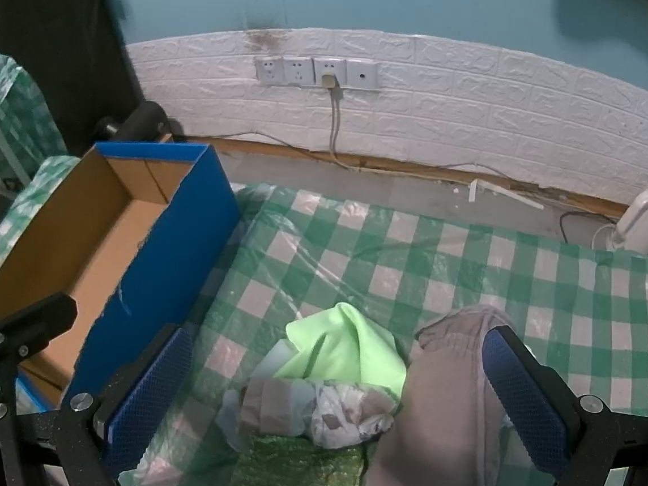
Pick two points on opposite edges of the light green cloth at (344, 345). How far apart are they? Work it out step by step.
Physical size ≈ 9.7 cm
Opposite edges: (286, 335), (399, 356)
Apparent size = √((399 - 286)² + (356 - 335)²) = 115 px
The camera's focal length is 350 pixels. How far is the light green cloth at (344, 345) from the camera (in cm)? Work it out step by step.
Depth = focal length × physical size / apparent size = 350 × 9.7 / 115 = 29.5 cm
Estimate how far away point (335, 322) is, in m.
0.290
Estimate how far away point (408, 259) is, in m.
0.378
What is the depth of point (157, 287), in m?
0.286
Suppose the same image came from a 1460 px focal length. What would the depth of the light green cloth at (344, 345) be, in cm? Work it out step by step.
Depth = focal length × physical size / apparent size = 1460 × 9.7 / 115 = 123.1 cm
